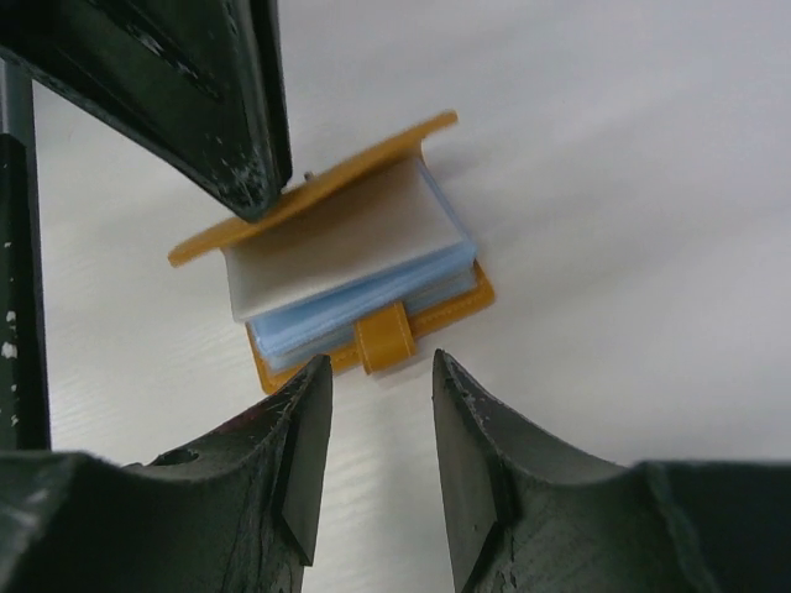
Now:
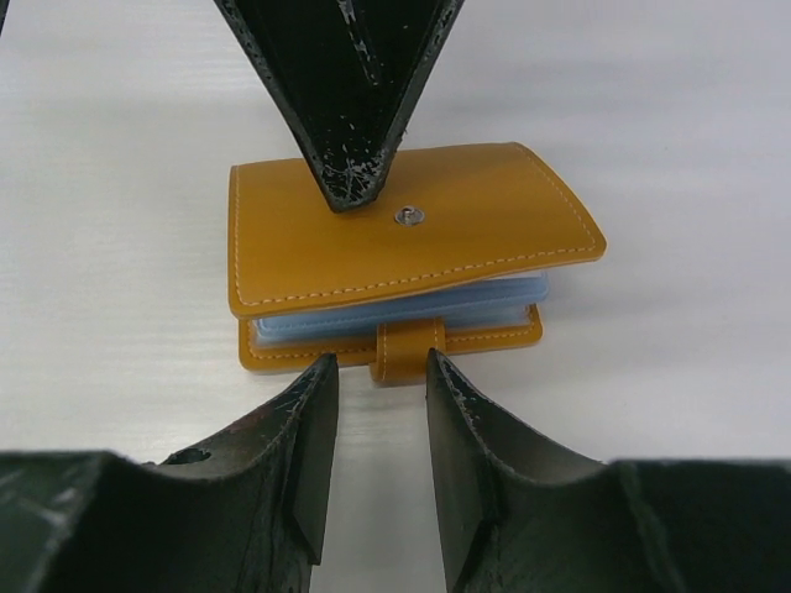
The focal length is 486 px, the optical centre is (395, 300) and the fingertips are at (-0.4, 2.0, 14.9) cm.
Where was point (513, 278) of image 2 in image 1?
[441, 248]
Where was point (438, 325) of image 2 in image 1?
[399, 309]
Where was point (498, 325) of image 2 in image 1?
[453, 295]
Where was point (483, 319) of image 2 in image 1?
[438, 293]
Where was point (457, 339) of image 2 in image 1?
[424, 320]
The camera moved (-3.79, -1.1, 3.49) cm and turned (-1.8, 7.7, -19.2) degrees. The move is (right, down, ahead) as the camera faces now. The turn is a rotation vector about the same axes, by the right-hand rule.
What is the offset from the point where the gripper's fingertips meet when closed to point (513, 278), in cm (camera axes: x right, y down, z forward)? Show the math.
In image 1: (441, 248)
Lens distortion: small
Corrected for the turn = (441, 248) rotated by (1.8, -7.7, 19.2) degrees = (394, 240)
Disparity in x = 394 - 513 = -119 px
Pixels from centre = 394 - 395 = -1 px
Depth = (focal length * move right - pixels from centre * move ahead) / disparity = (486 * (-3.79) - (-1) * 3.49) / (-119) = (-1841.94 - (-3.49)) / (-119) = -1838.45 / (-119) = 15.4 cm
Right of the camera = (x - centre x) * depth / focal length = (513 - 395) * 15.4 / 486 = 3.7 cm
Down from the camera = (y - centre y) * depth / focal length = (278 - 300) * 15.4 / 486 = -0.7 cm
Offset = (right, down, depth) - fingertips = (3.7, -0.7, 15.4) - (-0.4, 2.0, 14.9) = (4.1, -2.7, 0.5) cm
Between the fingers? no
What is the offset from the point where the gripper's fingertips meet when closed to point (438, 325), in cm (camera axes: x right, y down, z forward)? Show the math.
In image 1: (399, 309)
Lens distortion: small
Corrected for the turn = (399, 309) rotated by (1.8, -7.7, 19.2) degrees = (334, 284)
Disparity in x = 334 - 438 = -104 px
Pixels from centre = 334 - 395 = -61 px
Depth = (focal length * move right - pixels from centre * move ahead) / disparity = (486 * (-3.79) - (-61) * 3.49) / (-104) = (-1841.94 - (-212.89)) / (-104) = -1629.05 / (-104) = 15.7 cm
Right of the camera = (x - centre x) * depth / focal length = (438 - 395) * 15.7 / 486 = 1.4 cm
Down from the camera = (y - centre y) * depth / focal length = (325 - 300) * 15.7 / 486 = 0.8 cm
Offset = (right, down, depth) - fingertips = (1.4, 0.8, 15.7) - (-0.4, 2.0, 14.9) = (1.8, -1.2, 0.8) cm
Between the fingers? maybe
